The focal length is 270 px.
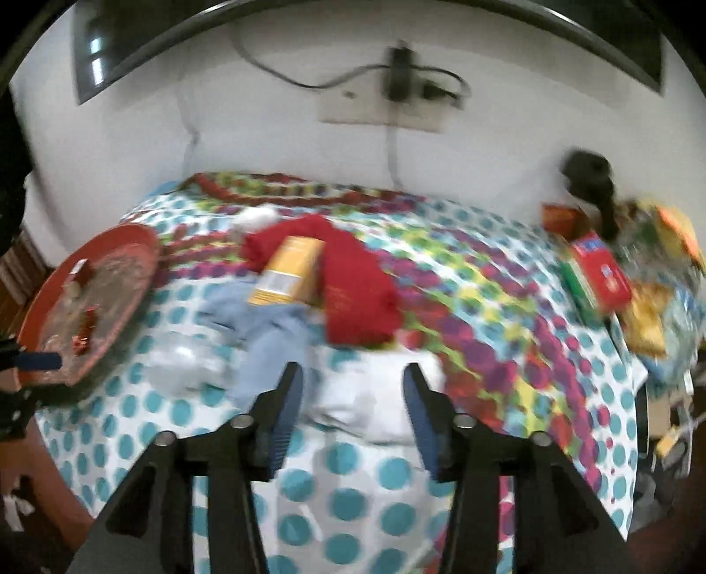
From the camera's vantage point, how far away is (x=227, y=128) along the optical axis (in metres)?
0.361

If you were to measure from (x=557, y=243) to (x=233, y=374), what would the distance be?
1.543 feet

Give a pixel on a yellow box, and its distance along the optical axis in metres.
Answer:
(287, 274), 0.214 metres

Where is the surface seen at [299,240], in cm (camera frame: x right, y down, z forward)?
(-4.9, -5.5, 24.4)

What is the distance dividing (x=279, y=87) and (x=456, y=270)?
0.360 meters

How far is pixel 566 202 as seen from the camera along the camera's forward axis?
0.314 m

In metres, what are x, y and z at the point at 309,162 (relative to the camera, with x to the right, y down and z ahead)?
(-0.068, -0.220, 0.392)

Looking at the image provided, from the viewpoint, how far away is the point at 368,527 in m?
0.132

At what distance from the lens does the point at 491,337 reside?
0.755 feet

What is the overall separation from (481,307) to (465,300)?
19 mm

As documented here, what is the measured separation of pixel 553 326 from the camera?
23.6 centimetres

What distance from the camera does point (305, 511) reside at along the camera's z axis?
14.0cm

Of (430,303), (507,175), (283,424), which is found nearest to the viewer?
(283,424)

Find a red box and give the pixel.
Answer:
(605,274)

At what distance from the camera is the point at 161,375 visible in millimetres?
174

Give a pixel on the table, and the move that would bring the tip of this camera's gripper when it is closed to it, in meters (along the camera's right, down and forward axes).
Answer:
(375,486), offset (0.015, 0.089, 0.023)

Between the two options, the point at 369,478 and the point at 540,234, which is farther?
the point at 540,234

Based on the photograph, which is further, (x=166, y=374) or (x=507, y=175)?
(x=507, y=175)

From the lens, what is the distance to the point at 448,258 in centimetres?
30.4

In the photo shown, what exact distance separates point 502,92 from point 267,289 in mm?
374
